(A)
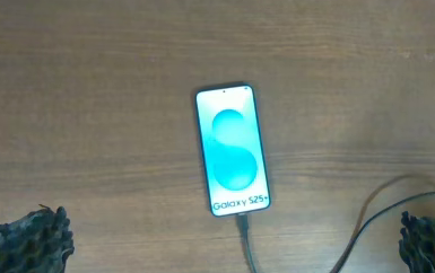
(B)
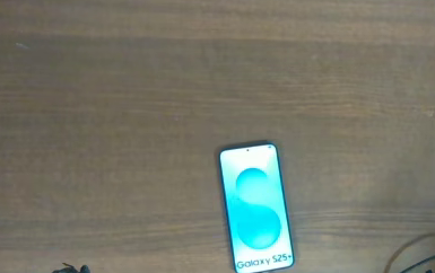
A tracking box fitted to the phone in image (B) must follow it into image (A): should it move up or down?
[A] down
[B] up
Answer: B
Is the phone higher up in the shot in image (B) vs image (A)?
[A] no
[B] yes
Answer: A
